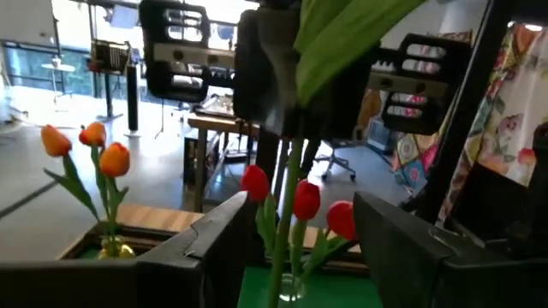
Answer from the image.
What's the camera's distance to the red tulip at 306,192?
28.5 cm.
Looking at the gripper, is the red tulip at 306,192 off to its left or its right?
Right.
Fingertips to the green stem at 292,180, what's the distance?
2.9 cm.
